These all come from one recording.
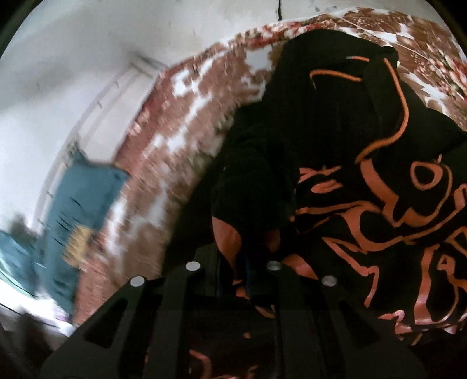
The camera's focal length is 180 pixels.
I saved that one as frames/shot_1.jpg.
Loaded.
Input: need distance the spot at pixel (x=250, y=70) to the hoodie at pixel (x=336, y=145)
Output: About 14.0 inches.
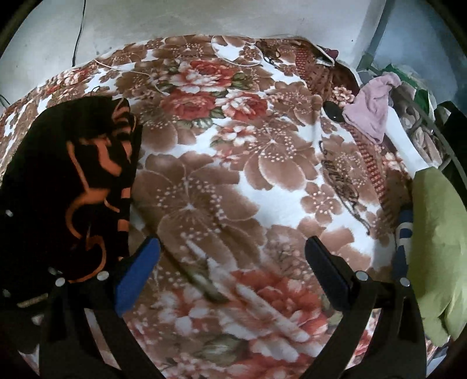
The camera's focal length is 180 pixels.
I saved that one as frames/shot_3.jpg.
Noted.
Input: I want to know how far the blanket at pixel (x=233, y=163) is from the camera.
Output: About 12.2 inches.
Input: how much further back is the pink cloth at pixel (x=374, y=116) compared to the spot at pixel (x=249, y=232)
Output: About 8.0 inches.
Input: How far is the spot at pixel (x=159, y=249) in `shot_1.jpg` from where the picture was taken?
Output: About 11.6 inches.
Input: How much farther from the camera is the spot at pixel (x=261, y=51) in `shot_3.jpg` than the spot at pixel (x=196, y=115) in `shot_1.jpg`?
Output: 2.8 inches.
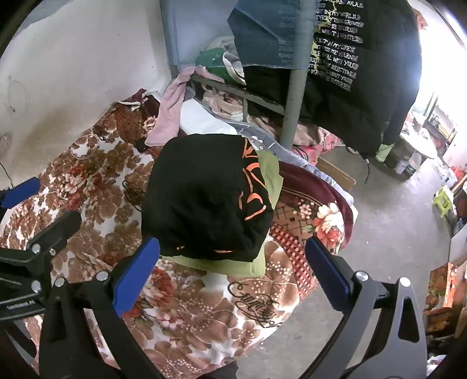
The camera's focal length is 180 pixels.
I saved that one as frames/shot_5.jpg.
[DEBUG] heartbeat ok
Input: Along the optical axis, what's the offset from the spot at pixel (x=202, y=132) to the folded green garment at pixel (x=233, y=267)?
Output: About -12.4 inches.
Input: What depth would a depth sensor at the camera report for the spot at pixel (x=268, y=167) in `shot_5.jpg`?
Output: About 19.1 inches.
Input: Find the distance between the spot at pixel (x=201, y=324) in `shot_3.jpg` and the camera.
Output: About 6.5 inches.
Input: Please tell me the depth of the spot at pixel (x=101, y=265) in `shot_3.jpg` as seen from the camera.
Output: About 5.8 inches.
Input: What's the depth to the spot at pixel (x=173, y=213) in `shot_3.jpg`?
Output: About 9.6 inches.
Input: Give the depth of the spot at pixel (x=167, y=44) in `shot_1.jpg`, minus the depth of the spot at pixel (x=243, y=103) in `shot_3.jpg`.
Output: 8.8 inches.
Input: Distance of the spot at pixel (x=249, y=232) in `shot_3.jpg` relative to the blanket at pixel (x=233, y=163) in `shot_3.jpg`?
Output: About 4.9 inches.
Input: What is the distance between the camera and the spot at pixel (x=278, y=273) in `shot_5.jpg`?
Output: About 15.1 inches.
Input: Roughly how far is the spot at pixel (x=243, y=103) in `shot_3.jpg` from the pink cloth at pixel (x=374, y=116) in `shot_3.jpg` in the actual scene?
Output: About 18.5 inches.
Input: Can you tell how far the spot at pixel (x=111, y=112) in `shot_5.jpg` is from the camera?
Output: About 30.8 inches.
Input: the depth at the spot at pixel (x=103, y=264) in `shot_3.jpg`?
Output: About 5.8 inches.
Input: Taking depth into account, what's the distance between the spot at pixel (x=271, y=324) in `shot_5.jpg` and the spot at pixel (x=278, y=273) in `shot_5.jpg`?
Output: About 5.3 inches.
